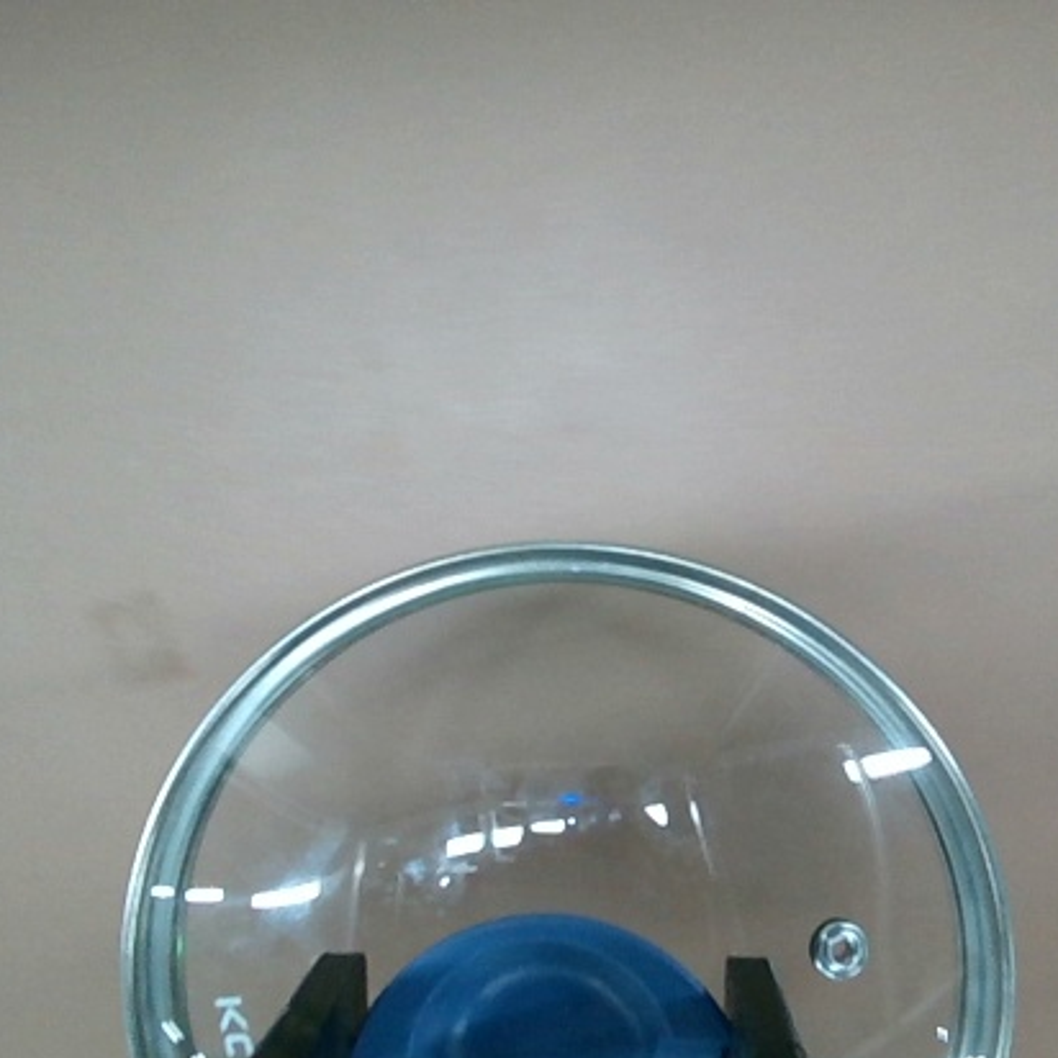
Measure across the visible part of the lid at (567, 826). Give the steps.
Physical size ≈ 16.5 cm
Opposite edges: (161, 799), (991, 855)
Apparent size = √((991 - 161)² + (855 - 799)²) = 832 px
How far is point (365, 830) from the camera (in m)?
0.305
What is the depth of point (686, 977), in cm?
15.5
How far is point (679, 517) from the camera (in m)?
0.315
